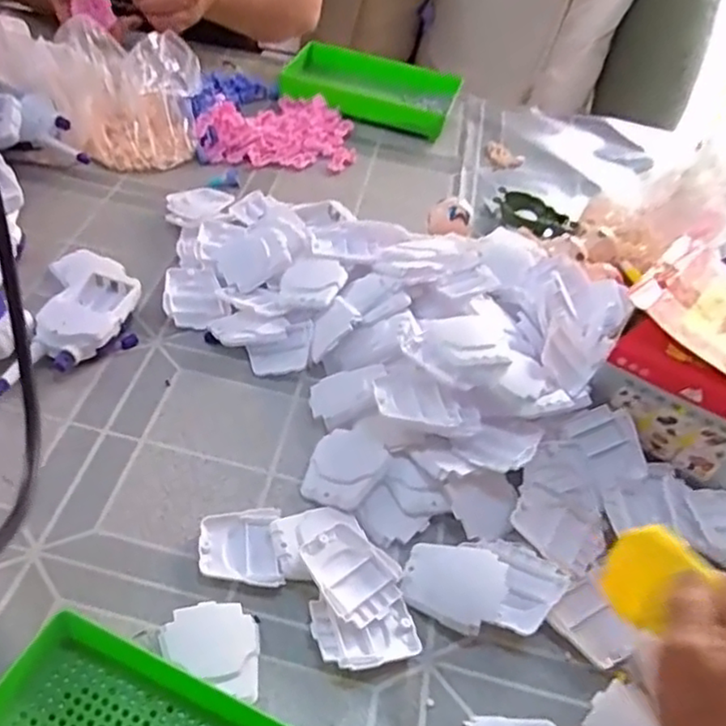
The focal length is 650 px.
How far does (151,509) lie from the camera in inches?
17.34

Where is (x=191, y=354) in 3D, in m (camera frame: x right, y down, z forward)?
(-0.153, -0.006, 0.567)

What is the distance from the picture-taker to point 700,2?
1842 mm

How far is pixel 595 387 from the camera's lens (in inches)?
21.95

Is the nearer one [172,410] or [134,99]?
[172,410]

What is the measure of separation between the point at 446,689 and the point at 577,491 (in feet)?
0.615

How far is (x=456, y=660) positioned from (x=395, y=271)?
33.9 centimetres

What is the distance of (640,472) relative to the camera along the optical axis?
0.537 metres

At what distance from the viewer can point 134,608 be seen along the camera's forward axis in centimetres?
38.2

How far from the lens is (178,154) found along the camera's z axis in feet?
2.580

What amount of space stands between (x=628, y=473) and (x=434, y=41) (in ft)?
6.144

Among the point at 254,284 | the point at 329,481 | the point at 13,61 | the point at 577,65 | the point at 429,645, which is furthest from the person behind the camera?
the point at 577,65

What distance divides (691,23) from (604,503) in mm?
1718

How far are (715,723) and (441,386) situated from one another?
28.3 cm

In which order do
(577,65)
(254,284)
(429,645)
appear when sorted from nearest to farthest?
1. (429,645)
2. (254,284)
3. (577,65)

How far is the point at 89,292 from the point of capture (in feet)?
1.860

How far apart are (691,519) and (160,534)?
15.51 inches

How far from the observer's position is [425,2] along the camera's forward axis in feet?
6.922

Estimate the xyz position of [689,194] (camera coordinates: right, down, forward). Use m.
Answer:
(0.306, -0.153, 0.714)

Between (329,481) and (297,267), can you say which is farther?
(297,267)

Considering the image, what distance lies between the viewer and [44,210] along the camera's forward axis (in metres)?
0.673

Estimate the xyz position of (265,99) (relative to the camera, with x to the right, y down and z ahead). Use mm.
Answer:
(-138, -344, 929)
